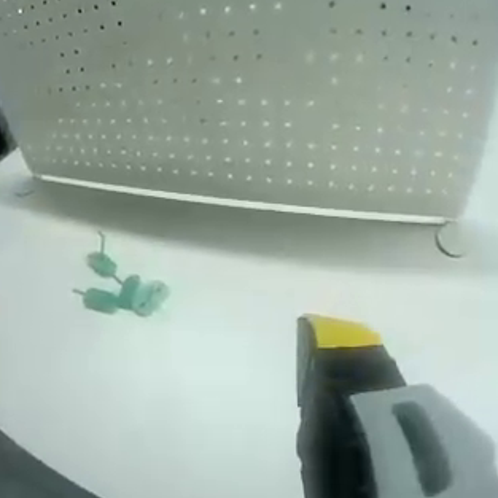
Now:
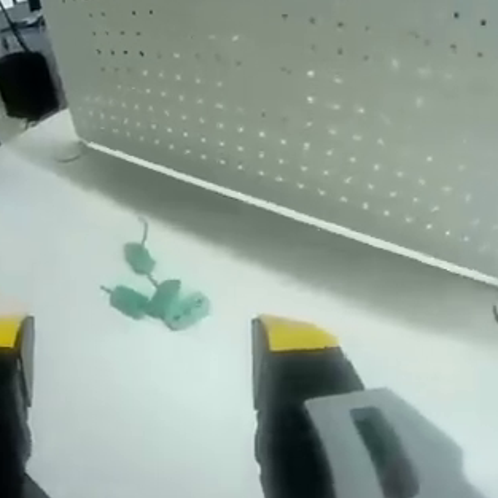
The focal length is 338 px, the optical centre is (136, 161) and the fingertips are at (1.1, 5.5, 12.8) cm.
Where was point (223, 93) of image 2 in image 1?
[165, 109]
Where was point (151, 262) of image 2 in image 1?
[113, 265]
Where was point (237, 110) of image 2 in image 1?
[180, 122]
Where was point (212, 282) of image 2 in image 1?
[168, 271]
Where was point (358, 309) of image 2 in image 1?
[308, 270]
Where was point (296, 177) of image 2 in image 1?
[242, 171]
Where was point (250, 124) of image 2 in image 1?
[194, 133]
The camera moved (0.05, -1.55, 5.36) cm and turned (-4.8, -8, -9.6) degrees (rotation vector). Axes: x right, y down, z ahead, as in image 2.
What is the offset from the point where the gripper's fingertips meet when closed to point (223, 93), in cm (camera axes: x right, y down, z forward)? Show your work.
Same point in image 1: (165, 109)
Lens distortion: small
Corrected for the turn = (165, 109) rotated by (4.8, 8, 9.6) degrees = (225, 88)
Parallax in y = 88 − 93 = -5 px, too small to triangulate
Depth by eye ≈ 34.9 cm
Right of the camera ≈ 9.3 cm
Down from the camera ≈ -7.4 cm
From the fingertips = (right, down, depth) − fingertips = (9.3, -7.4, 34.9) − (1.1, 5.5, 12.8) = (8.2, -12.9, 22.1) cm
Would closing now pinch that exact spot? no
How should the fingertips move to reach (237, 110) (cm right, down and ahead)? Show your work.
Same point in image 1: (180, 122)
Lens distortion: small
Corrected for the turn = (180, 122) rotated by (4.8, 8, 9.6) degrees = (239, 104)
Parallax in y = 104 − 110 = -6 px, too small to triangulate
Depth by eye ≈ 34.9 cm
Right of the camera ≈ 10.8 cm
Down from the camera ≈ -5.5 cm
From the fingertips = (right, down, depth) − fingertips = (10.8, -5.5, 34.9) − (1.1, 5.5, 12.8) = (9.7, -11.0, 22.1) cm
Would closing now pinch that exact spot? no
